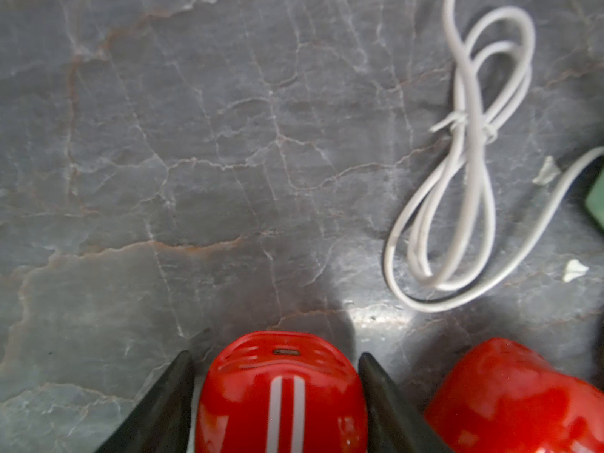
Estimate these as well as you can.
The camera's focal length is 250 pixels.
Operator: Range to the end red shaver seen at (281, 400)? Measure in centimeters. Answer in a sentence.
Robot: From where the picture was taken, the end red shaver seen at (281, 400) is about 7.0 cm away.
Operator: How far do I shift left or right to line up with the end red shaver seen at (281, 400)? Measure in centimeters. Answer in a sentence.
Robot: Lining my fingers up with the end red shaver seen at (281, 400) takes a sideways move of 0.1 cm to the right.
